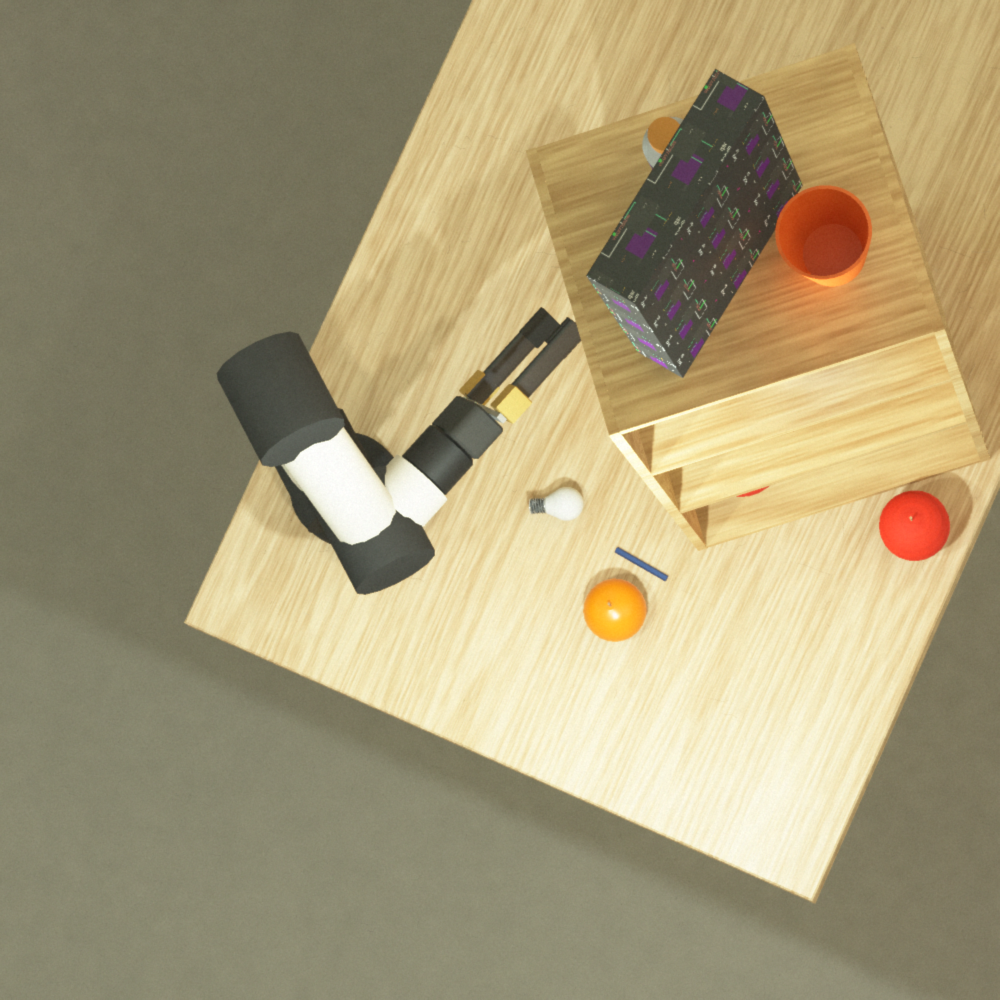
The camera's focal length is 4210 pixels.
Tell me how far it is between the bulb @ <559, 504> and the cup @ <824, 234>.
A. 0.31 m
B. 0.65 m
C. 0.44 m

B

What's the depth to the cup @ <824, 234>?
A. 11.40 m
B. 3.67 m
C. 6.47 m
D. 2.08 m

B

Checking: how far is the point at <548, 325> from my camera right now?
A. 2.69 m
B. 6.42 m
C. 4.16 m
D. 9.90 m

C

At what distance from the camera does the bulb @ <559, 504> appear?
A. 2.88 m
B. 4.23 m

B

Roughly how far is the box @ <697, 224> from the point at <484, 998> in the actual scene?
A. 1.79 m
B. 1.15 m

A

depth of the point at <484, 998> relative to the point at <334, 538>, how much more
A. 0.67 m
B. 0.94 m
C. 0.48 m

B

